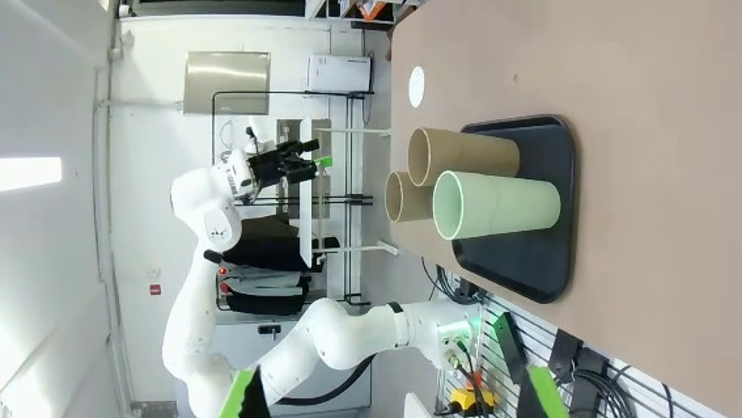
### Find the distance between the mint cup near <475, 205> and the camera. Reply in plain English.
It's 550 mm away.

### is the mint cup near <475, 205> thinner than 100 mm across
Yes

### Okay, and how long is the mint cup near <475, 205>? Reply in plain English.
174 mm or so.

